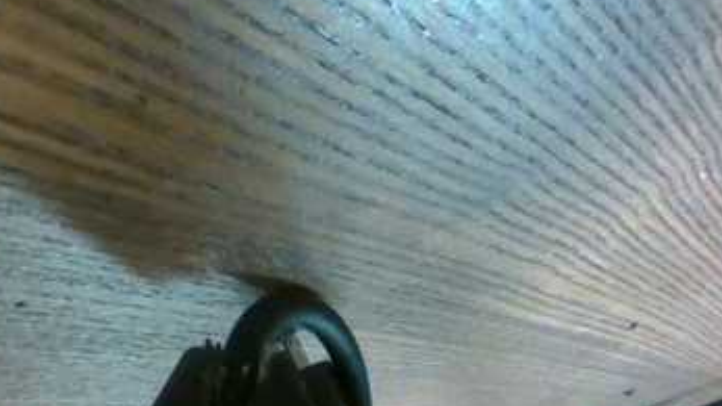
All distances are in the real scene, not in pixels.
distance from the spot at x=352, y=75 to the spot at x=55, y=28: 3.4 centimetres
the spot at x=250, y=198 camera range: 8.7 centimetres
depth reading for the spot at x=352, y=75: 7.6 centimetres
